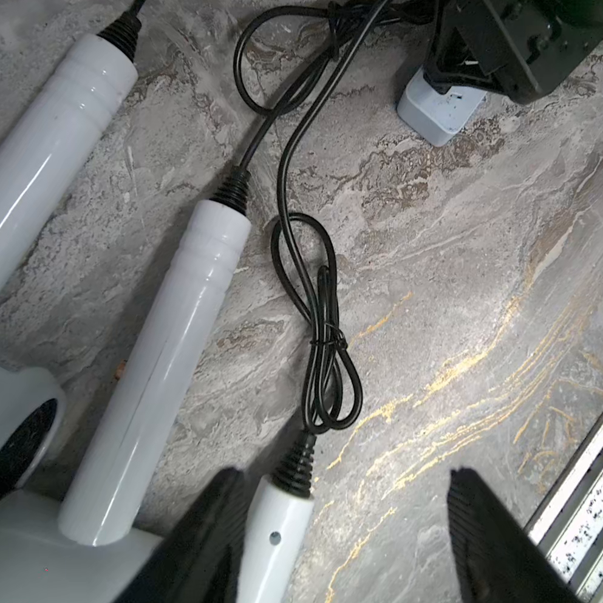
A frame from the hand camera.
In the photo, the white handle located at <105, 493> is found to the left of the gripper.
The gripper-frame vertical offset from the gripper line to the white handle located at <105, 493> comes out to 9.1 cm down.
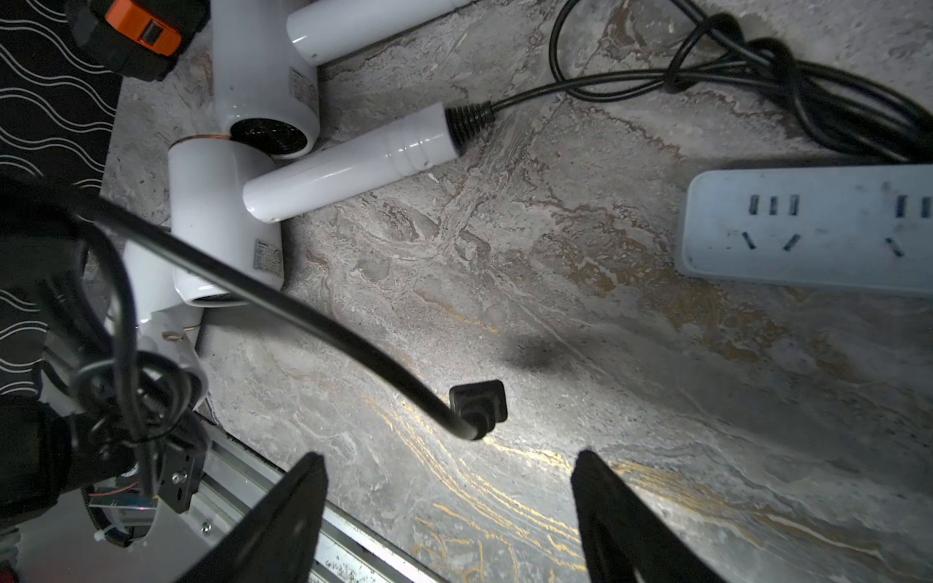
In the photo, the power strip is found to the right of the gripper.
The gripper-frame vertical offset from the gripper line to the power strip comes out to 4.8 cm up.
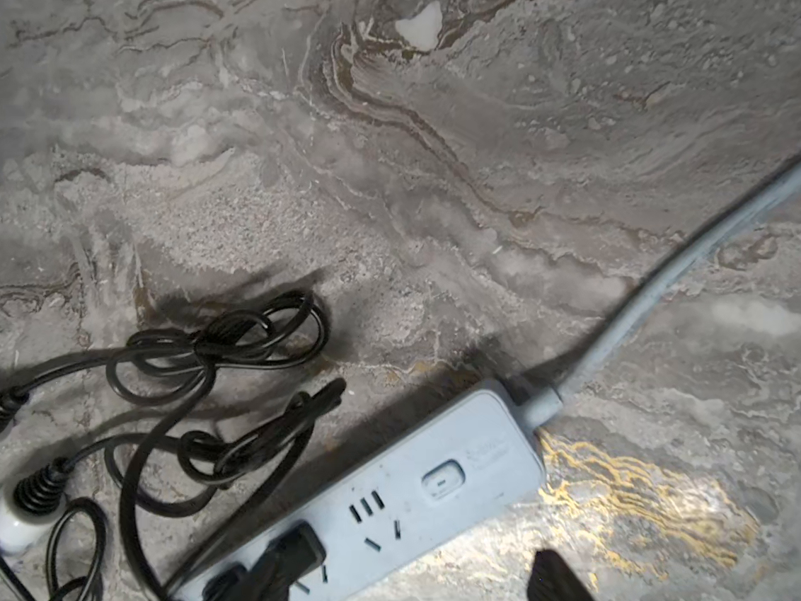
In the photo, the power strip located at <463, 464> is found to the right of the gripper.
